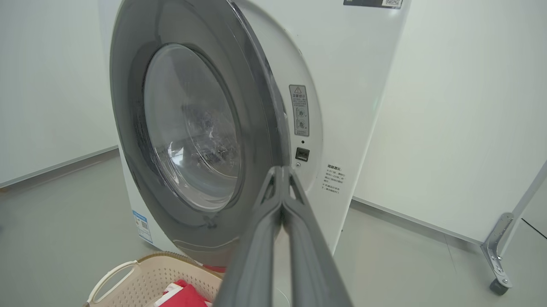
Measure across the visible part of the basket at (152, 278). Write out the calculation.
Actual span: about 22.6 cm
Edges: (97, 283), (217, 274)
Apparent span = sqrt((217 - 97)^2 + (283 - 274)^2) = 120 px
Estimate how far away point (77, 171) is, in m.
0.972
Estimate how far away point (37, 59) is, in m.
0.726
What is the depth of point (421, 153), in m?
0.745
